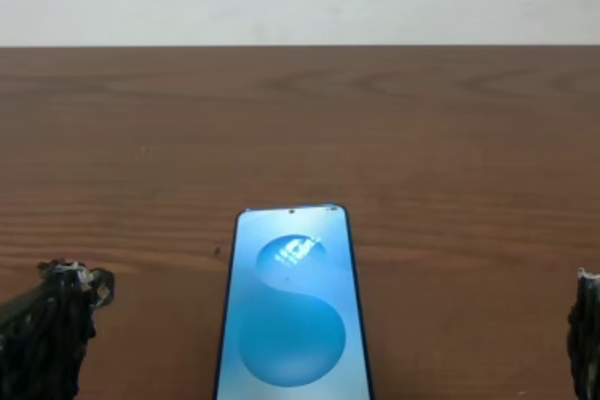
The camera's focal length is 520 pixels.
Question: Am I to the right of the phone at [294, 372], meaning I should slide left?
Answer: Yes.

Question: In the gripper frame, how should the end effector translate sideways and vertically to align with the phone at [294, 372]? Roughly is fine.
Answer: It's 1 inch to the left and 6 inches down.

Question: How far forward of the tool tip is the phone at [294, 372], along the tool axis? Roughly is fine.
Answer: 4 inches in the pointing direction.

